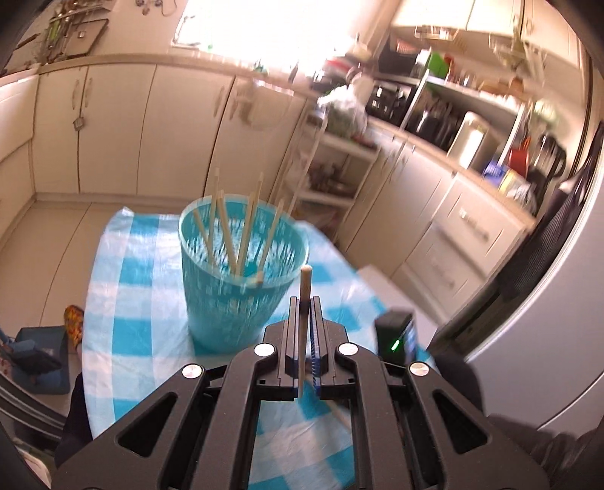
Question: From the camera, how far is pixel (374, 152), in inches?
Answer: 40.5 in.

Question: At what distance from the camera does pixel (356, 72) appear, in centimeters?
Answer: 105.1 cm.

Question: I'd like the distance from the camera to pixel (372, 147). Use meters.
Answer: 1.017 m.

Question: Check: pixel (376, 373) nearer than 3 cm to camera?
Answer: No.

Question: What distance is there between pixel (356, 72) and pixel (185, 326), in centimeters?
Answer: 144.4 cm.

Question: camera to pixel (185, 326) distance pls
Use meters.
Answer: 0.268 m.

